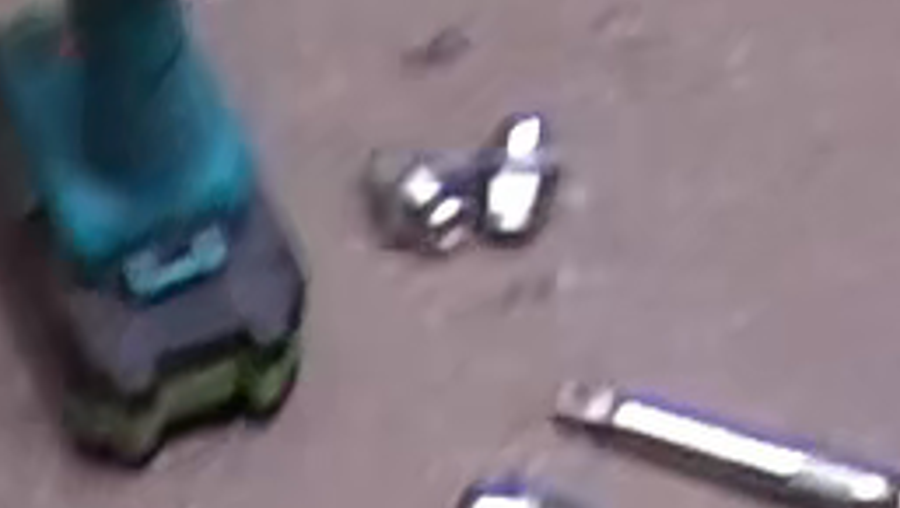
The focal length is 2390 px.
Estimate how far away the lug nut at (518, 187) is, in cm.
76.3
